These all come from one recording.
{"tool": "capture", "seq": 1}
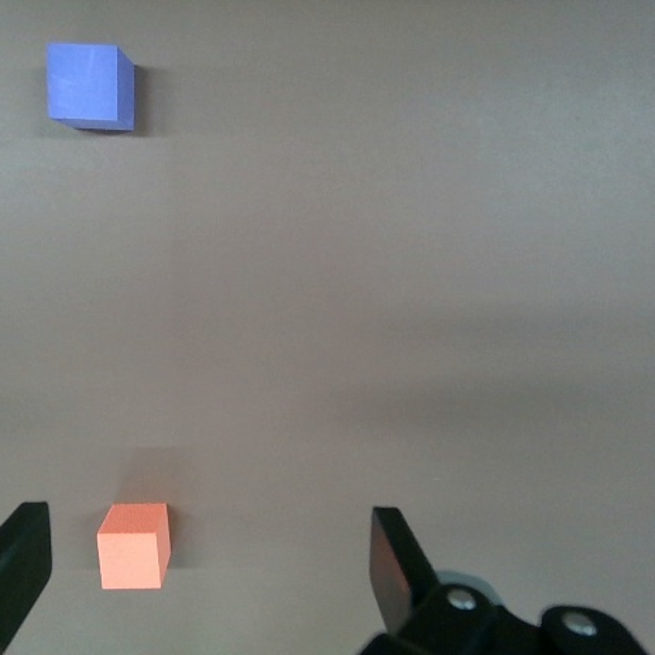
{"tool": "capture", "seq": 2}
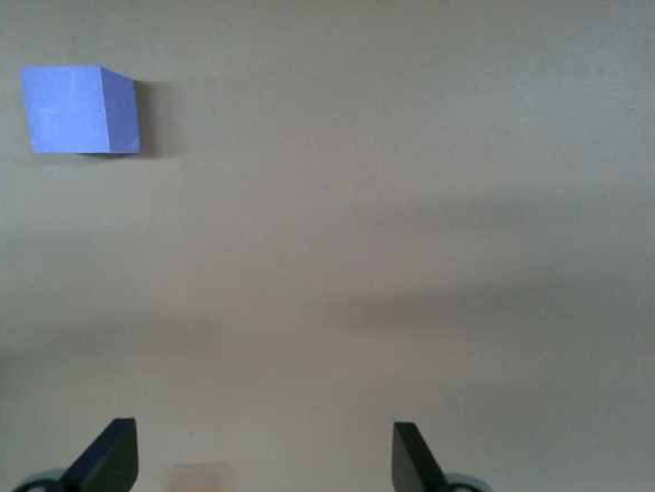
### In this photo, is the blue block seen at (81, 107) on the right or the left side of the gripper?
left

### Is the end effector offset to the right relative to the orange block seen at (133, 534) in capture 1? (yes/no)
yes

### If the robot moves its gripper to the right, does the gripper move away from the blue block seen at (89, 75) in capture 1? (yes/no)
yes

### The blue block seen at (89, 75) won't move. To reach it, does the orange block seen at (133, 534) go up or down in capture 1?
up

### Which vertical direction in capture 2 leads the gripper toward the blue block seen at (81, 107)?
up

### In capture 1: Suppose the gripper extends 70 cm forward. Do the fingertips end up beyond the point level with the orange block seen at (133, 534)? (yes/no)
yes

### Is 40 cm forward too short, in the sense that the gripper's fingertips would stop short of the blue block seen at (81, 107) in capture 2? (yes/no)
no

